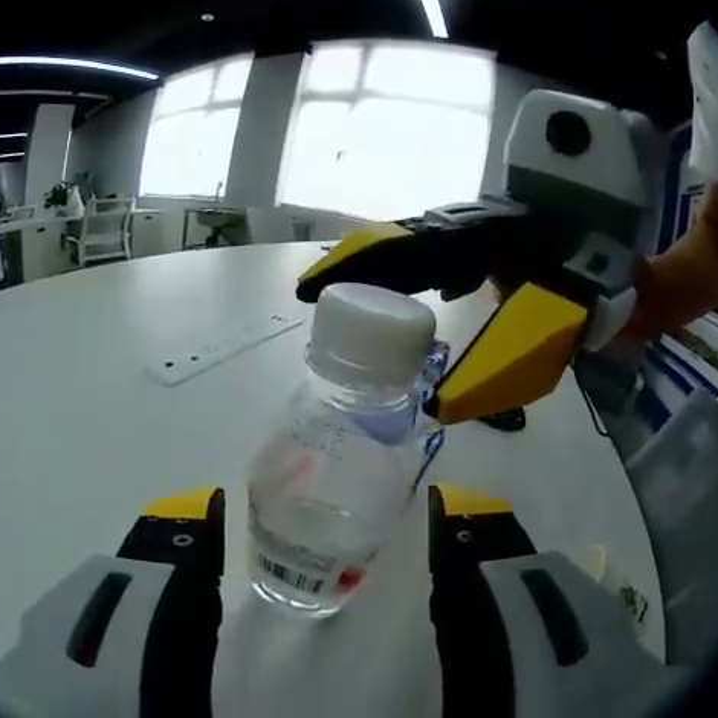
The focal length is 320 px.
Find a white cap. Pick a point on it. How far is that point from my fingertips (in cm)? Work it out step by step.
Where the fingertips would meet: pixel (320, 471), depth: about 12.4 cm
White cap: pixel (370, 332), depth: about 7.1 cm
Forward = object depth - fingertip depth = 7.1 - 12.4 = -5.3 cm
Right of the fingertips: about 1.2 cm
Down from the fingertips: about -5.4 cm
Straight-line distance = sqrt(forward^2 + right^2 + down^2) = sqrt((-5.3)^2 + 1.2^2 + (-5.4)^2) = 7.7 cm
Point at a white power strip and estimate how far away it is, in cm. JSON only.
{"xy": [190, 359], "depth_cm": 36.6}
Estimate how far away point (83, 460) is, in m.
0.191
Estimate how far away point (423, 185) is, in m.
2.213
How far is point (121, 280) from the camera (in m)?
0.610
